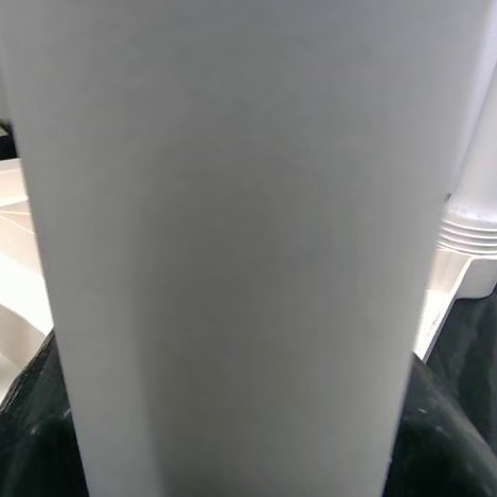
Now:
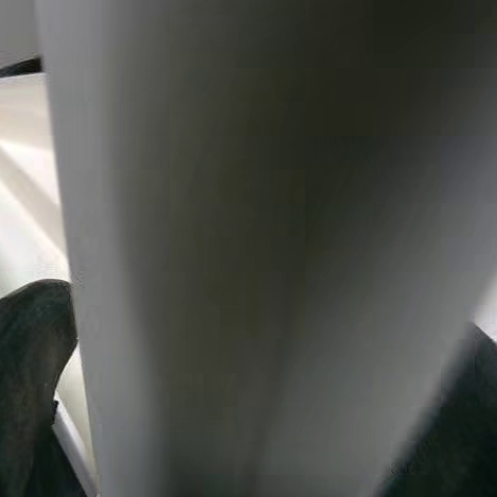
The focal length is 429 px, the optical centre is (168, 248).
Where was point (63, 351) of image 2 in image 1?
on the gripper
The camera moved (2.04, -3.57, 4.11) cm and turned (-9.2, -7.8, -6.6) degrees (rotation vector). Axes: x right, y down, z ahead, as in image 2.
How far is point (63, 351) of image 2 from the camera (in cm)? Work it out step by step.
Match in image 1: it moves with the camera, so can't triangulate
Depth by eye ~ 7.8 cm
